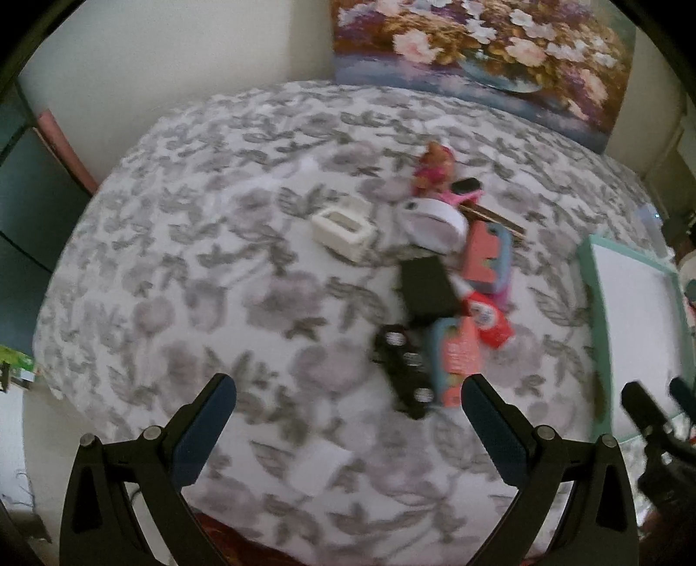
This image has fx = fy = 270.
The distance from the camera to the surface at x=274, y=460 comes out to 18.6 cm.
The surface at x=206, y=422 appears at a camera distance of 8.0 cm.
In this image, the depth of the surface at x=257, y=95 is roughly 42.3 cm.
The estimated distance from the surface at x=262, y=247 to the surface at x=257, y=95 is 42.3 cm.
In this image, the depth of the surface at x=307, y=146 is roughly 32.6 cm.
